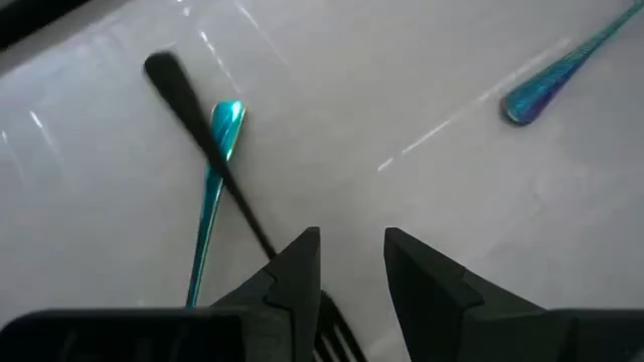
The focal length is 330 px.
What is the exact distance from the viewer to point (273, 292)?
0.06 metres

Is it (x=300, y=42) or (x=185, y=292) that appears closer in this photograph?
(x=185, y=292)

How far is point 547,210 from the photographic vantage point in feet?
0.56

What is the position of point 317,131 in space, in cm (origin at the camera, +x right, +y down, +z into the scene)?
(-0.4, -2.9, 18.0)

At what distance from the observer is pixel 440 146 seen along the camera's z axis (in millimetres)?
178

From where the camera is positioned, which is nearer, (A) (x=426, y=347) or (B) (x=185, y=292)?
(A) (x=426, y=347)

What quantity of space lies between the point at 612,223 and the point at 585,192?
0.02 m

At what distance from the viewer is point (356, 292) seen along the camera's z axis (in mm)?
164

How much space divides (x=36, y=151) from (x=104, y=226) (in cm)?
5.9

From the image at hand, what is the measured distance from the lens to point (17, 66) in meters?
0.19

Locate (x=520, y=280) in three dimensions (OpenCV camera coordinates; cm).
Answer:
(10.0, 4.9, 16.5)

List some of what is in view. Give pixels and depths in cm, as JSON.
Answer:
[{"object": "black fork", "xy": [206, 151], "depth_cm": 17.4}]

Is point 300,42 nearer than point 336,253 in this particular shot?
No

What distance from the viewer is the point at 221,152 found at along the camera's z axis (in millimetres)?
171

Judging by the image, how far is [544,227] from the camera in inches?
6.67

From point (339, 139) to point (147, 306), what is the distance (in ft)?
0.43

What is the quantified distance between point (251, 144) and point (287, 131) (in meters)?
0.02

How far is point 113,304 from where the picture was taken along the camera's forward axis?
16.3cm
